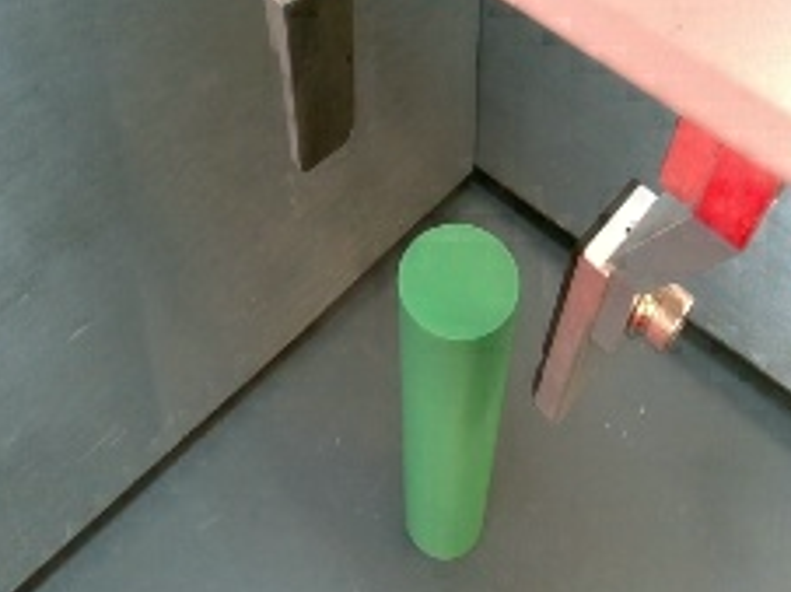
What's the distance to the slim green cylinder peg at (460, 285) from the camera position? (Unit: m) About 0.145 m.
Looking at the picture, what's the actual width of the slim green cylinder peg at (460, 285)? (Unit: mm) Around 28 mm across.
